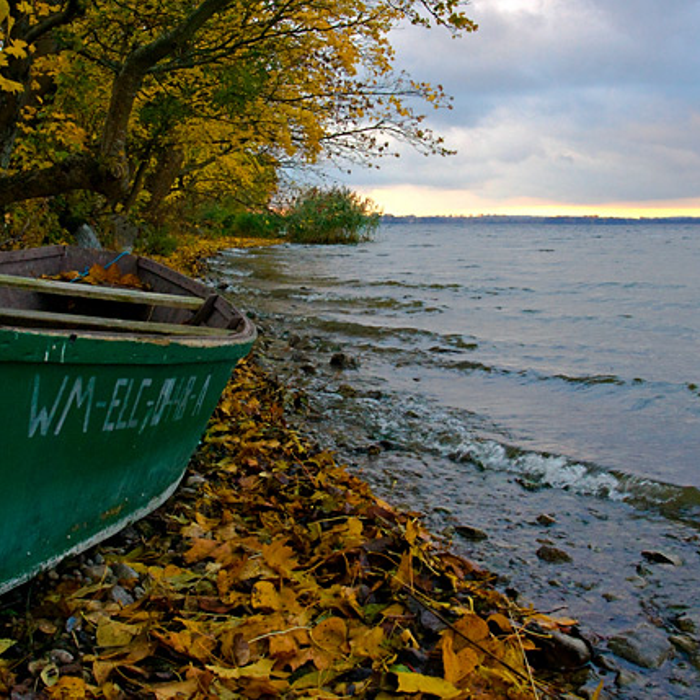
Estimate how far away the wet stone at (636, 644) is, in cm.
368.9
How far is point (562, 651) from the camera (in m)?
3.476
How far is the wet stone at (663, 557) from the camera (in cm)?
471.5
